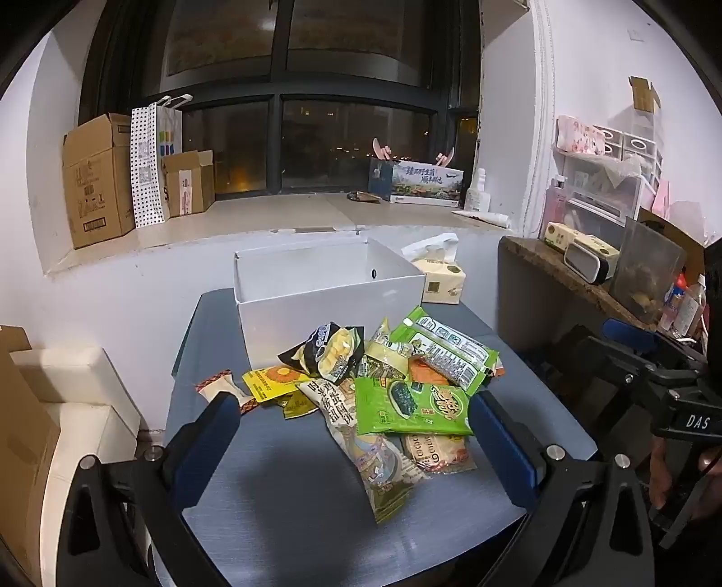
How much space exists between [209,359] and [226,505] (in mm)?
246

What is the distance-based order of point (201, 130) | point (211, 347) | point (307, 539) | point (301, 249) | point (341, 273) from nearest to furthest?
point (307, 539), point (211, 347), point (301, 249), point (341, 273), point (201, 130)

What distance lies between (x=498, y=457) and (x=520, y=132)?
0.973m

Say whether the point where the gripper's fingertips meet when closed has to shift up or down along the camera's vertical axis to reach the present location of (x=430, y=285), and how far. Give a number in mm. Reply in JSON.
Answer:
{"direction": "up", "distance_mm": 91}

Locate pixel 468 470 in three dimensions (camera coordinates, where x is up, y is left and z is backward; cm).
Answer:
(-18.4, -13.1, -26.7)

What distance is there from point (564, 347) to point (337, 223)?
1288mm

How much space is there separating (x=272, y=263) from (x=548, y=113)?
0.931 metres

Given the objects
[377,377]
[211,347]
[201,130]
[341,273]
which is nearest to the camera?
[377,377]

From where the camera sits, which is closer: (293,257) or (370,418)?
(370,418)

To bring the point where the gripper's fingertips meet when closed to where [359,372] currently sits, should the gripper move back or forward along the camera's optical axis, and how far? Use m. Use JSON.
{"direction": "forward", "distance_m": 0.191}

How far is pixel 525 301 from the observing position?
953 millimetres

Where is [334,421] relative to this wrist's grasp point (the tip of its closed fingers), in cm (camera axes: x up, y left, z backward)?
(-8.0, 2.2, -14.8)

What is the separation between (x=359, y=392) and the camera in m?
0.295

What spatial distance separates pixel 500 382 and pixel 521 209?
63.4 cm

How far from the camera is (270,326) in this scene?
35.9 centimetres

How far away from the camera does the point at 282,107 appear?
83.6 cm

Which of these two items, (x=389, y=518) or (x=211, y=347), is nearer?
(x=389, y=518)

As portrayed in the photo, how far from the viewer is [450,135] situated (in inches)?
39.56

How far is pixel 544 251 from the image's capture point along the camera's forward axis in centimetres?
67.0

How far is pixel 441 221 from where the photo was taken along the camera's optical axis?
757 millimetres

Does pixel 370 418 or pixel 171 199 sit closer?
pixel 370 418

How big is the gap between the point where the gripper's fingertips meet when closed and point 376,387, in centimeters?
17.2

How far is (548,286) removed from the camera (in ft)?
3.147

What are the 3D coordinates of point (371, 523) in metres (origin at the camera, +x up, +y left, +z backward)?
(-0.210, -0.016, -0.218)

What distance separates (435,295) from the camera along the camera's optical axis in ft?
1.891

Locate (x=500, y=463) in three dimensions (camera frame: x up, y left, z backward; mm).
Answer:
(-52, -50, -76)

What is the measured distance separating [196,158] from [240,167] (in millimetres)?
290
